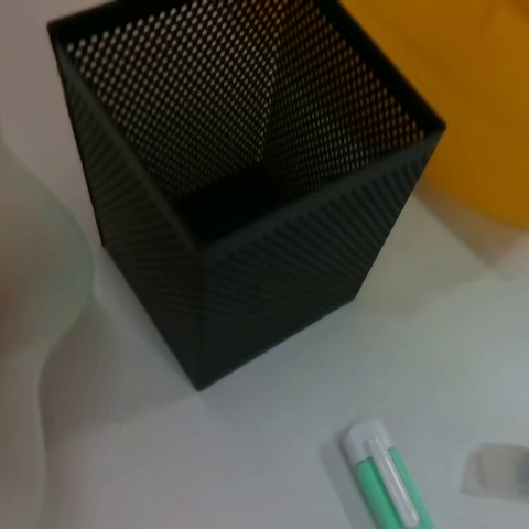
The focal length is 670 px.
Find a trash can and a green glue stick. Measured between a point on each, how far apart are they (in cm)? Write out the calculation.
Trash can: at (255, 143), depth: about 26.0 cm
Green glue stick: at (395, 501), depth: about 21.9 cm
Offset across the image: about 13.4 cm
Depth offset = 26.0 - 21.9 = 4.1 cm
Distance = sqrt(offset across the image^2 + depth offset^2) = sqrt(13.4^2 + 4.1^2) = 14.0 cm
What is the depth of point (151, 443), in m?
0.23
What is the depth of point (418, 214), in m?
0.29
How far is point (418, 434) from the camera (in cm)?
24.4
